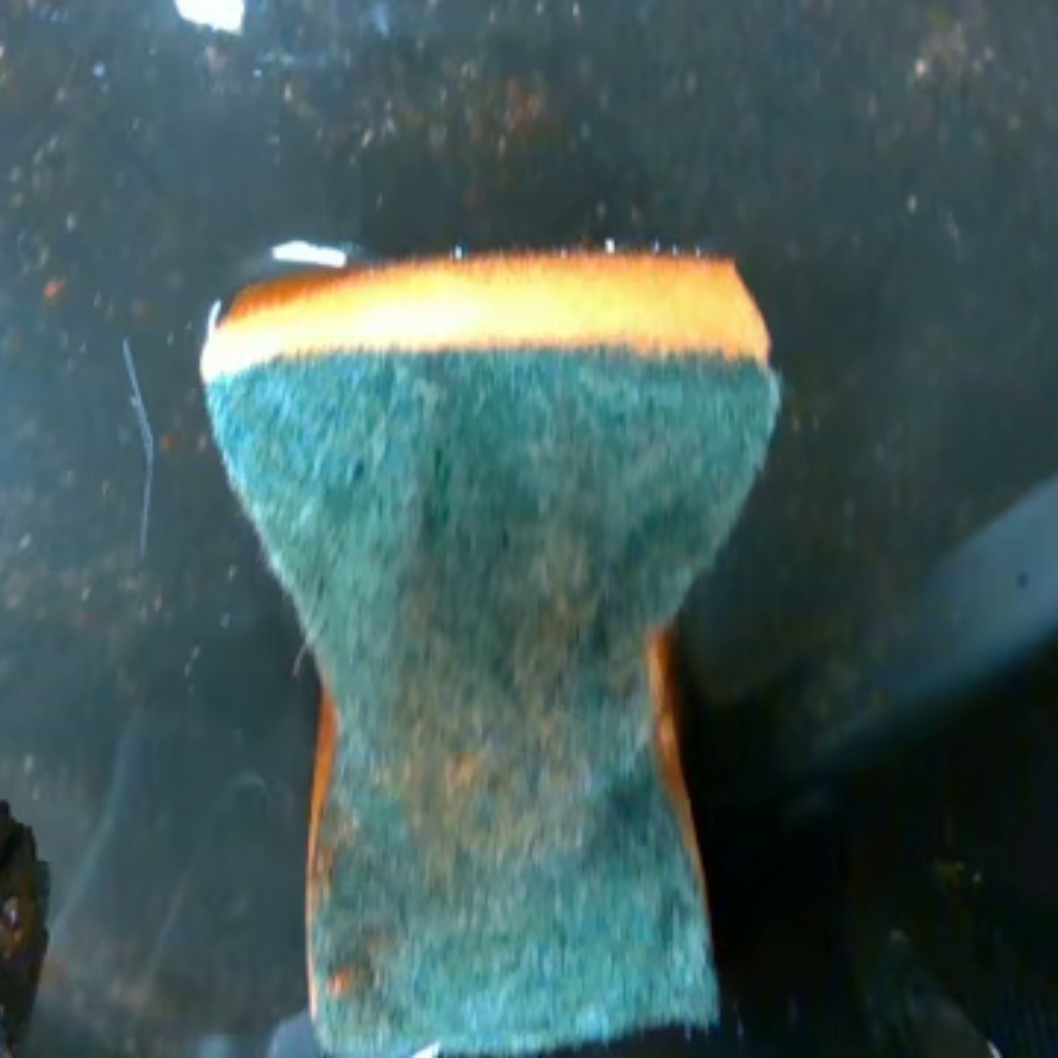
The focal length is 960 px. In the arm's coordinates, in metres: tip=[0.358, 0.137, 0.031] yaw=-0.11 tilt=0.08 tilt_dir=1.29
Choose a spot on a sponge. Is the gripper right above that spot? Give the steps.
Sponge: pixel (492, 415)
Going straight down, the gripper lands at: (436, 817)
Offset right in the image: about 0.005 m
Offset up in the image: about 0.045 m
Image right, in the arm's axes = (cos(yaw), sin(yaw)) = (cos(-0.11), sin(-0.11)) = (0.994, -0.110)
Image up, in the arm's axes = (-sin(yaw), cos(yaw)) = (0.110, 0.994)
Move = offset right * image right + offset up * image up = 0.005 * (0.994, -0.110) + 0.045 * (0.110, 0.994) = (0.010, 0.044) m
New position = tip + move = (0.358, 0.137) + (0.010, 0.044) = (0.368, 0.181) m
Length of the move = sqrt(0.010^2 + 0.044^2) = 0.045 m
Lined up (within 0.02 m)? 0.045 >= 0.02, so no
